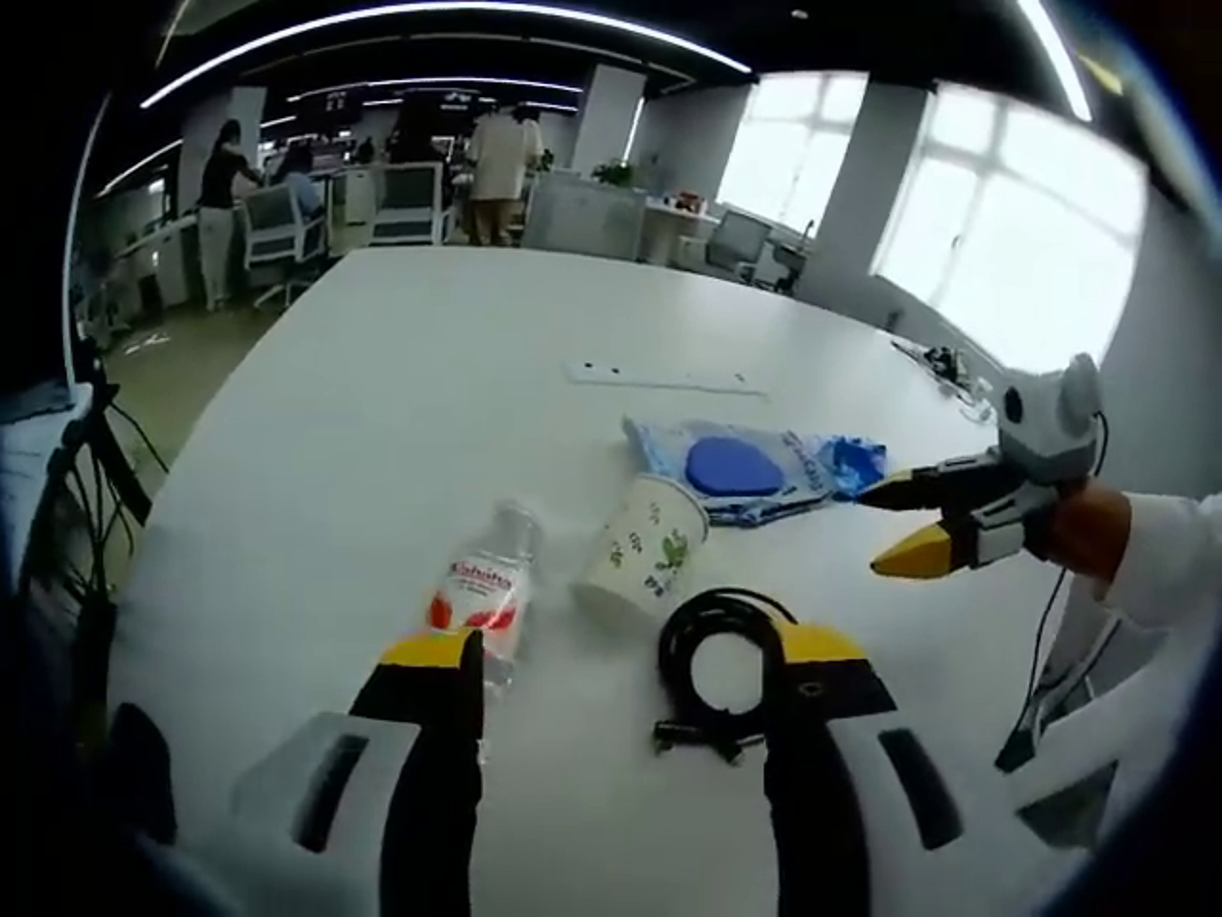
**Question:** Determine the physical width of the paper cup @ (646,543). Use a full sentence.
**Answer:** To grasp the paper cup @ (646,543), the gripper must open about 5.1 centimeters.

**Question:** How long is the paper cup @ (646,543) in actual size? Use a full sentence.
**Answer:** Along its longest axis, the paper cup @ (646,543) measures 8.9 centimeters.

